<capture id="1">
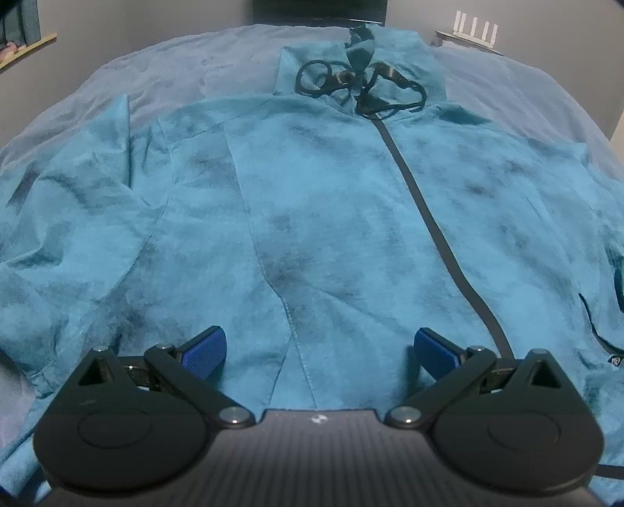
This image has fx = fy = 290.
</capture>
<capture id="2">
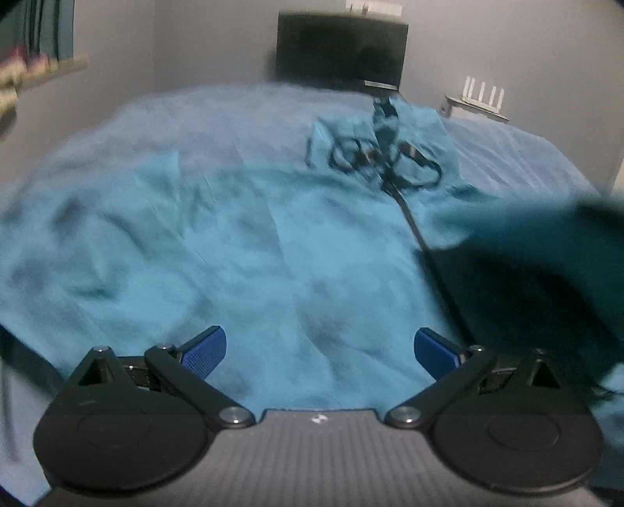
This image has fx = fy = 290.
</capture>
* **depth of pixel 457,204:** 42.1 cm.
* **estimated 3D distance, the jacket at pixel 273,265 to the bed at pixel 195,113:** 66.7 cm.
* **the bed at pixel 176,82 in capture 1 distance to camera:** 44.3 cm.
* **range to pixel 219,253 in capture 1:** 18.1 cm.
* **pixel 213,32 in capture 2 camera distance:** 151.5 cm.
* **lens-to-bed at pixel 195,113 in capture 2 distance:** 68.9 cm.
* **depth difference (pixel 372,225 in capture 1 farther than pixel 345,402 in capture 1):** 8.0 cm.
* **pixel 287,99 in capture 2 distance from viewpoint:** 82.4 cm.
